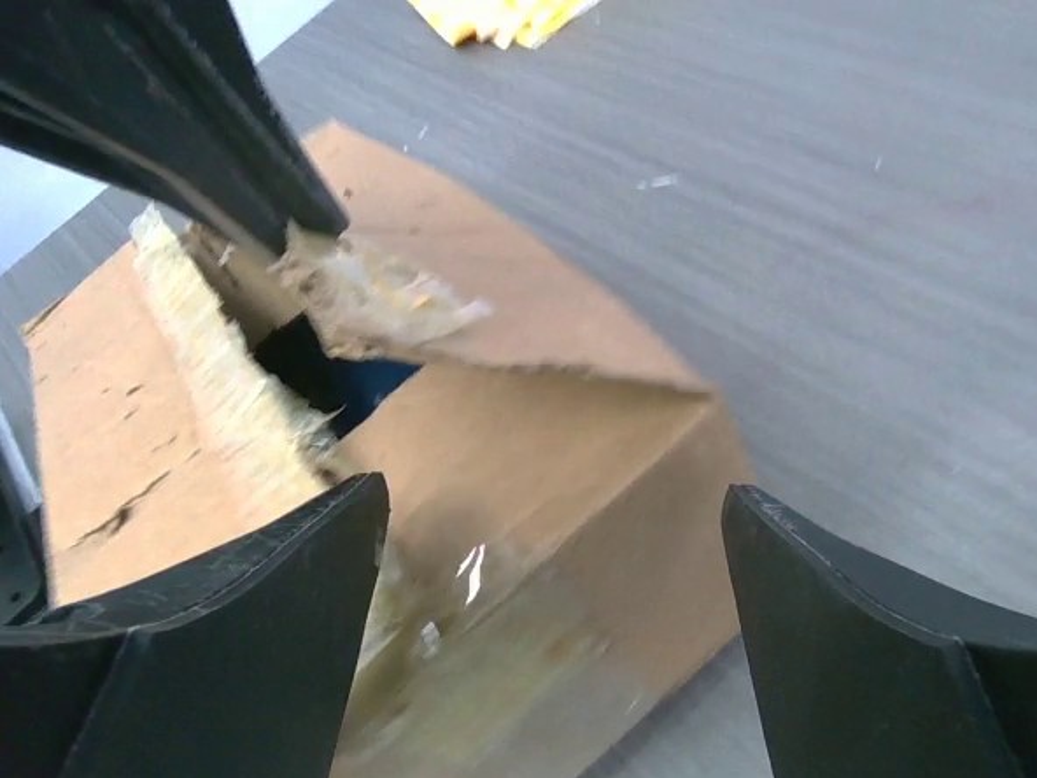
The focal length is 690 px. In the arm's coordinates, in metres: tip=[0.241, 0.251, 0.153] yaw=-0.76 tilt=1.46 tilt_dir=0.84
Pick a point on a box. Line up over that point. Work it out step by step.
Box: at (557, 459)
Going straight down, the gripper lands at: (550, 502)
Error right in the image ≈ 0.002 m
Error up in the image ≈ 0.010 m
Image right, in the arm's axes = (cos(yaw), sin(yaw)) = (cos(-0.76), sin(-0.76)) = (0.725, -0.689)
Image up, in the arm's axes = (-sin(yaw), cos(yaw)) = (0.689, 0.725)
Move = error right × image right + error up × image up = 0.002 × (0.725, -0.689) + 0.010 × (0.689, 0.725) = (0.008, 0.006) m
Target = tip + move = (0.241, 0.251) + (0.008, 0.006) = (0.249, 0.257) m
Length of the move = √(0.008² + 0.006²) = 0.010 m
Lined up before moving (within 0.02 m)? 0.010 < 0.02, so yes
